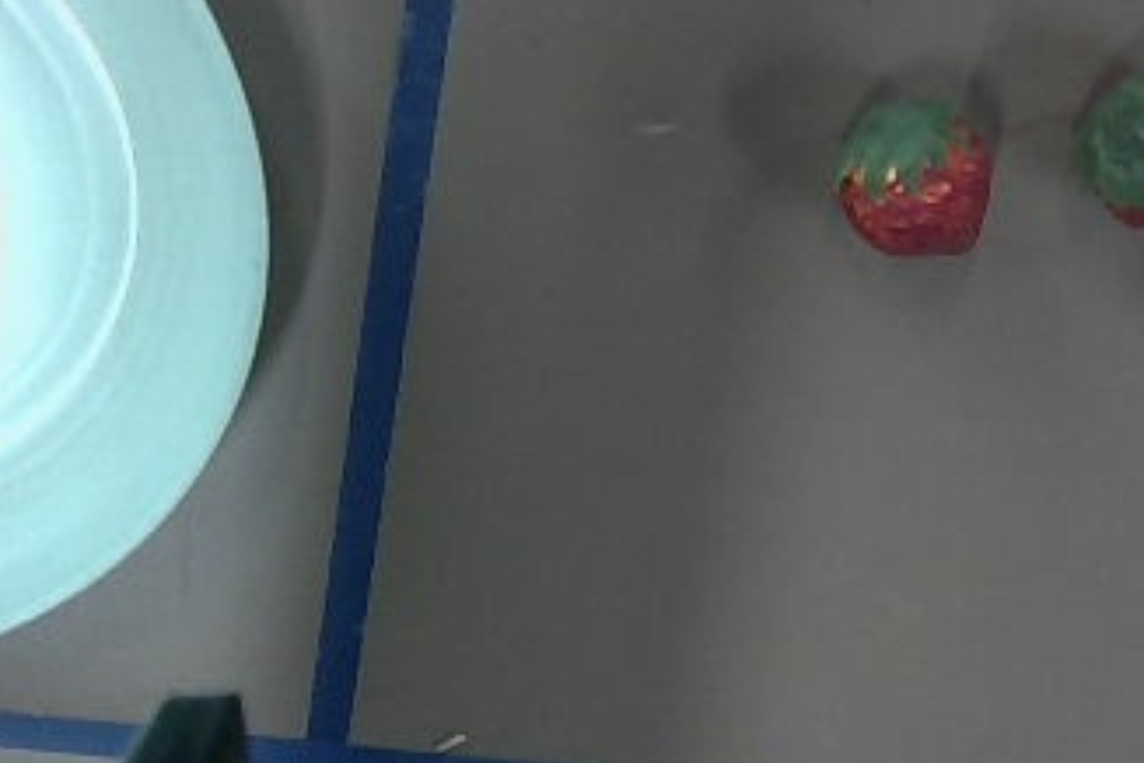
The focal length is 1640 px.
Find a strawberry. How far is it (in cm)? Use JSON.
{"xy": [914, 180], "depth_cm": 32.6}
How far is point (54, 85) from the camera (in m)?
0.33
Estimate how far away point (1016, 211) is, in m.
0.36
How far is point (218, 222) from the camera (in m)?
0.33
